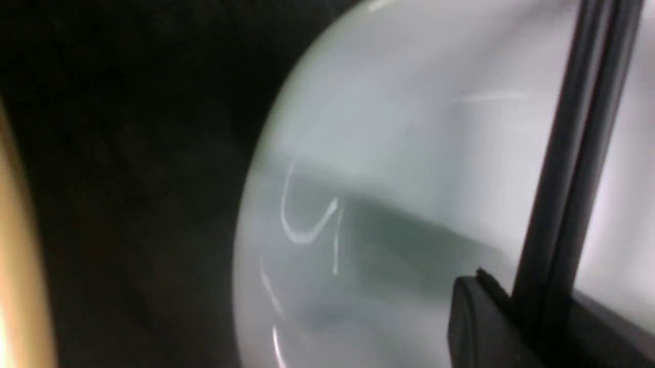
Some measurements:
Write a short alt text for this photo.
Black gripper near a glossy pale object
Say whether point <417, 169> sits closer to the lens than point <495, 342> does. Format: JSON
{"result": false}
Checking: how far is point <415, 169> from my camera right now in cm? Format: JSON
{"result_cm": 12}
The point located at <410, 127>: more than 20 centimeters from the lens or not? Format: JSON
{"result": false}
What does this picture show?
It shows a close-up of a glossy, pale, rounded object on a dark surface, with black gripper parts in front of it.
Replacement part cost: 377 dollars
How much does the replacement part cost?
377 dollars
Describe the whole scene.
A smooth, shiny whitish object with a curved edge fills much of the view, with bright reflections and a soft shadow on it. Black gripper parts reach in on the right, and a blurry yellowish edge shows on the left. The background is very dark.
